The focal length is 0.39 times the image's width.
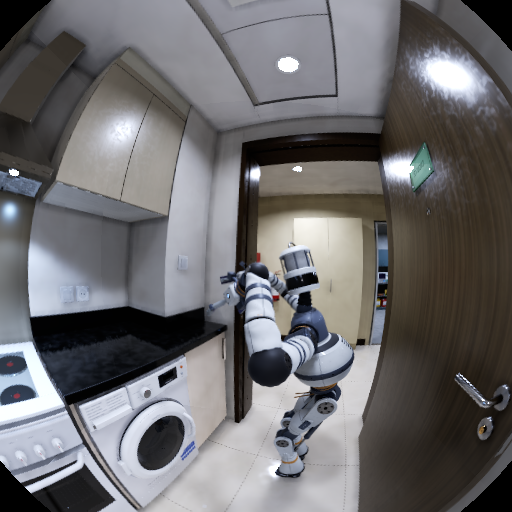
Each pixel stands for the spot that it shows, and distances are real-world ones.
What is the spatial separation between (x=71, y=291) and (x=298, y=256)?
1.18 meters

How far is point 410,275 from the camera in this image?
715 millimetres

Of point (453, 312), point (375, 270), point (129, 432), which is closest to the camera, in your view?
point (453, 312)

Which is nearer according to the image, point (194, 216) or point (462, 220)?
point (462, 220)

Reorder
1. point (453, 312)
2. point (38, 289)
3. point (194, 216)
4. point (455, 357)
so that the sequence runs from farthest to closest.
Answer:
point (194, 216)
point (38, 289)
point (453, 312)
point (455, 357)

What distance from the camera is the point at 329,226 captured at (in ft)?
9.51

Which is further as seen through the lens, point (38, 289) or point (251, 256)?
point (251, 256)

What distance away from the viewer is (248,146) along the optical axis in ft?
4.33

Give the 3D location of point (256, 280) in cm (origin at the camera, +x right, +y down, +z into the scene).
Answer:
(0.1, 6.2, 49.6)

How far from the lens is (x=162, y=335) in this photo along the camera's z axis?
0.94 m

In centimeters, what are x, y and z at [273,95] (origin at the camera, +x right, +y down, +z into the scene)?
(11.7, -107.7, 101.5)

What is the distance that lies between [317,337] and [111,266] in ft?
3.92

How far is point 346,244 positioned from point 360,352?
5.617ft

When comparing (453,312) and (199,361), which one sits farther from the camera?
(199,361)

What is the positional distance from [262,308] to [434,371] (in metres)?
0.62

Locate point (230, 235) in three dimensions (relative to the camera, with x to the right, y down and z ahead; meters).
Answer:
(-0.174, -0.140, 1.336)

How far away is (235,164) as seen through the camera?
1.37m

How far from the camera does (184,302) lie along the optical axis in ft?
3.79

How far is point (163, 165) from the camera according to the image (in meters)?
0.93

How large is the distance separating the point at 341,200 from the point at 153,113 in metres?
3.07

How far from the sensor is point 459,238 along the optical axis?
34.0 centimetres

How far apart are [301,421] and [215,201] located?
1.46 meters

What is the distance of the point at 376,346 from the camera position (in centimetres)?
263.7
